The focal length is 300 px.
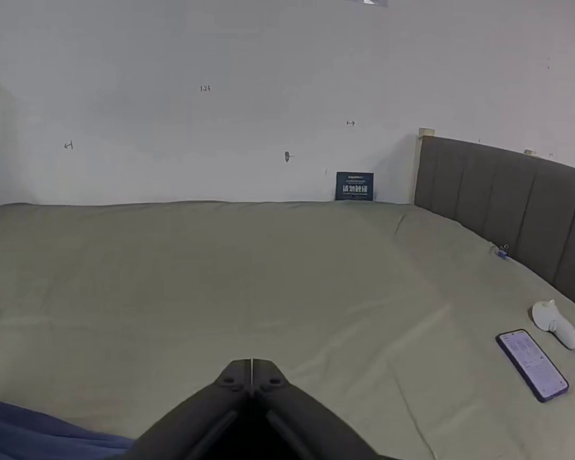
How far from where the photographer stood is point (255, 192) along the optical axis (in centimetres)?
124.7

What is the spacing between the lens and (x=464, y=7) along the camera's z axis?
1.06m

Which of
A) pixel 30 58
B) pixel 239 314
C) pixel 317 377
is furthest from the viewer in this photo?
pixel 30 58

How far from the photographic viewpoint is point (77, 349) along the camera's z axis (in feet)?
1.17

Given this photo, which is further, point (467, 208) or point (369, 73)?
point (369, 73)

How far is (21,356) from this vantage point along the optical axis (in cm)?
30.8

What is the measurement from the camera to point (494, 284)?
0.58 meters

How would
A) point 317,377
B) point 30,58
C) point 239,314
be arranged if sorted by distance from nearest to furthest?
point 317,377 < point 239,314 < point 30,58

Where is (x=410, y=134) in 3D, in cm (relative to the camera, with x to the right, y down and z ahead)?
(56.4, -42.7, 125.2)

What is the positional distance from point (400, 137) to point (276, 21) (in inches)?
28.45

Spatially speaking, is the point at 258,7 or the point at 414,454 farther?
the point at 258,7

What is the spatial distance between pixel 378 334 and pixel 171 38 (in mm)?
1230

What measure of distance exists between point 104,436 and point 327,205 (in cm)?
106.4

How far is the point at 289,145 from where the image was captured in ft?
3.95

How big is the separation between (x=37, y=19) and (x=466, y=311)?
1.87 metres

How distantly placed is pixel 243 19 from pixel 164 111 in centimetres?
49.7

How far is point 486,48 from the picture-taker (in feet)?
3.75

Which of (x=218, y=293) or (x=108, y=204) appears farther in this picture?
(x=108, y=204)

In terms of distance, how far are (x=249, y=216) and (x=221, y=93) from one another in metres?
0.52

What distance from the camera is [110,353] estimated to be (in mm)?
366

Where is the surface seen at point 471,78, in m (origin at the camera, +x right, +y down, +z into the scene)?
(0.929, -0.735, 1.192)

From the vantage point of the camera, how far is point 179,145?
44.65 inches

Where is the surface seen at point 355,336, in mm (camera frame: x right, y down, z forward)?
(111, 169, 456)
